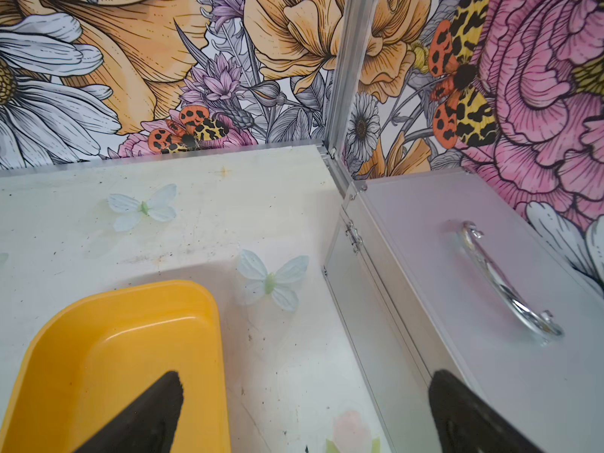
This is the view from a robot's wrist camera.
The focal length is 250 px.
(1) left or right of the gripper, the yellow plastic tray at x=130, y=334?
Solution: Going by the photo, left.
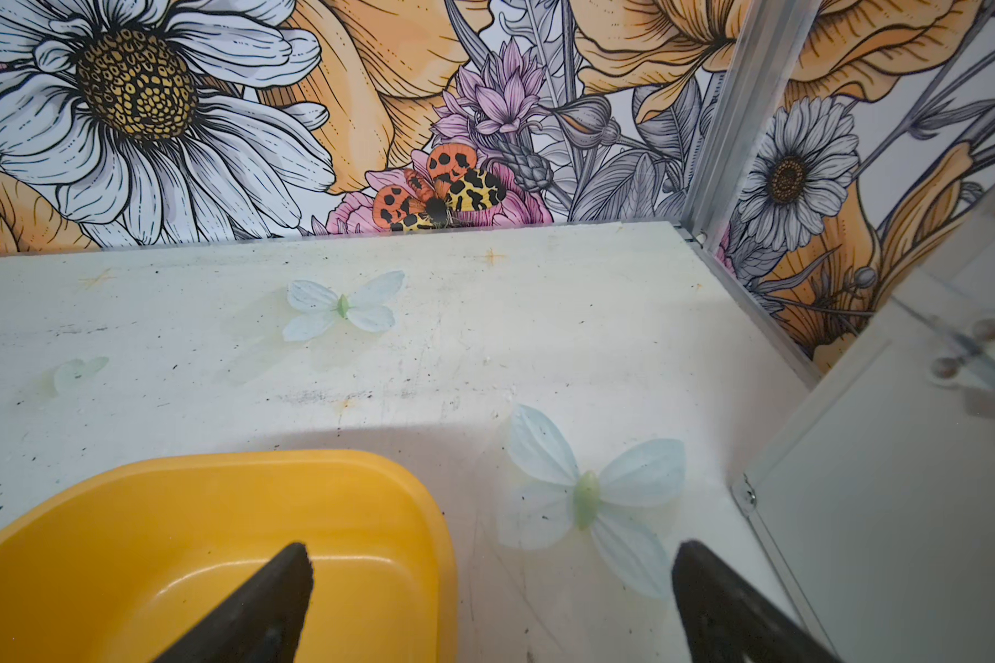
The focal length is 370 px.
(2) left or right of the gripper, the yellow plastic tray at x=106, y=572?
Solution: Going by the photo, left.
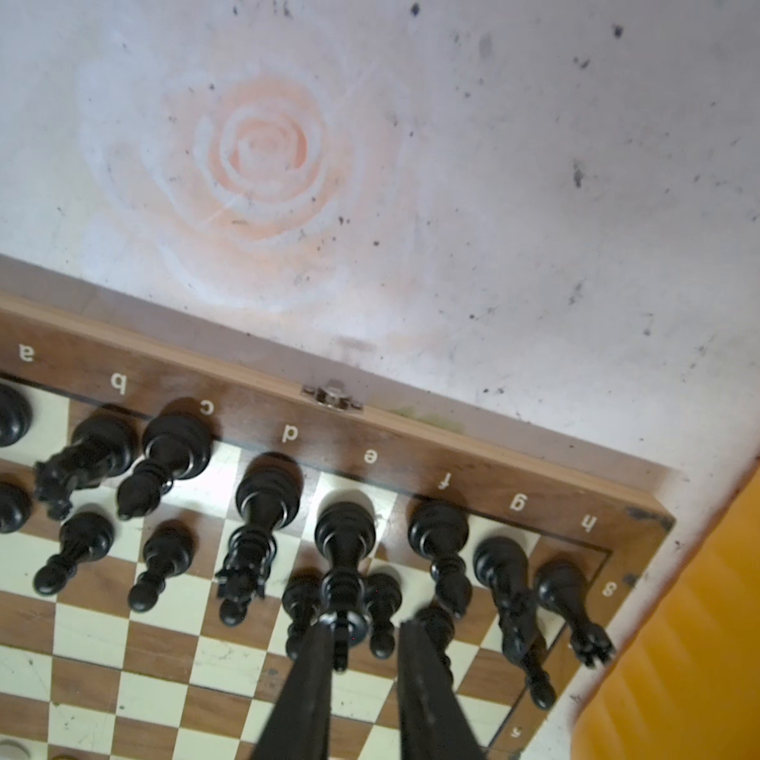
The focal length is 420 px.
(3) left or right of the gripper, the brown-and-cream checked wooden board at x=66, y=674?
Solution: Going by the photo, left.
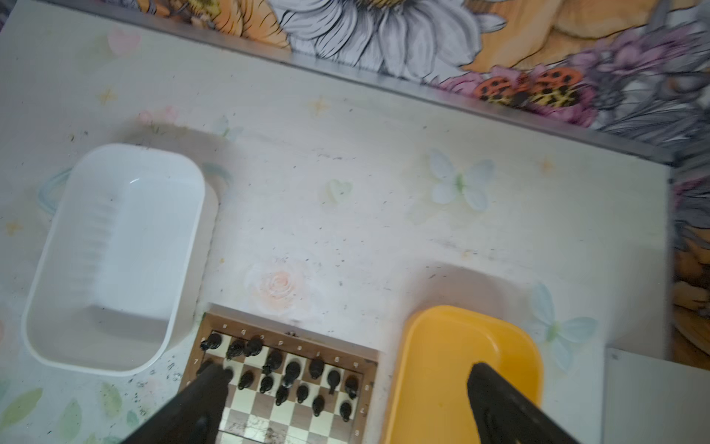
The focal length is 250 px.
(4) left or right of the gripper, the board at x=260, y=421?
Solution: Going by the photo, left.
